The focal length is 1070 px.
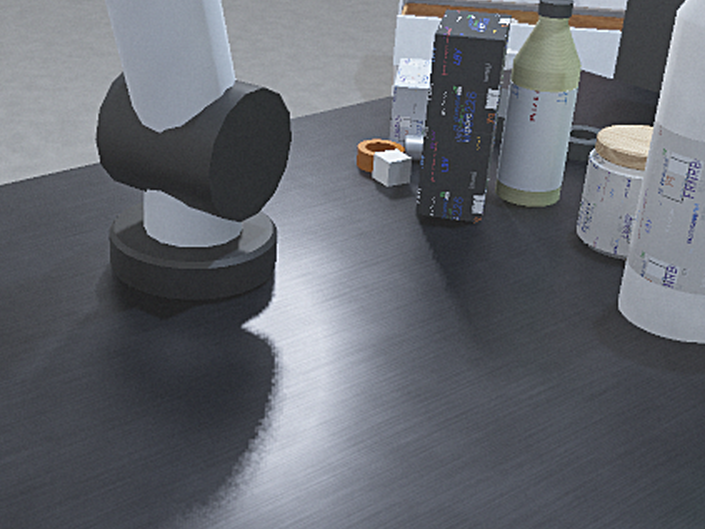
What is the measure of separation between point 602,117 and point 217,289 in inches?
25.24

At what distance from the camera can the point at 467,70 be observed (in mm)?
942

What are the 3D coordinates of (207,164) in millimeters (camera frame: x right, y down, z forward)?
(-105, -73, 771)

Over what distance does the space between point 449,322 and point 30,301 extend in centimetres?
32.4

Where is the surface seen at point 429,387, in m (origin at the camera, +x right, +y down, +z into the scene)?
(0.052, 0.085, 0.751)

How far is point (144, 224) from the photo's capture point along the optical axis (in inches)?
34.08

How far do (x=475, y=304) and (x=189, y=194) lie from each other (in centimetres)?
24.3

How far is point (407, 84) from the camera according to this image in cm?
112.5

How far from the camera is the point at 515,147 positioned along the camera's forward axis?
3.372 ft

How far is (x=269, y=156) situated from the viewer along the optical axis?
0.834 meters

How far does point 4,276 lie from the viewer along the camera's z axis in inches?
33.22

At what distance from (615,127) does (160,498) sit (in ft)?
1.797

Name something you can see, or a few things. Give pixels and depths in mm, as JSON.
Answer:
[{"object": "bottle", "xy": [540, 109], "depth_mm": 1003}, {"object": "cube", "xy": [392, 167], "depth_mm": 1057}, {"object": "box", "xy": [462, 114], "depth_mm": 960}]

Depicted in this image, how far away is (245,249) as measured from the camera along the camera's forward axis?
84.1cm

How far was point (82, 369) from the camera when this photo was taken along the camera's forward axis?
0.733m
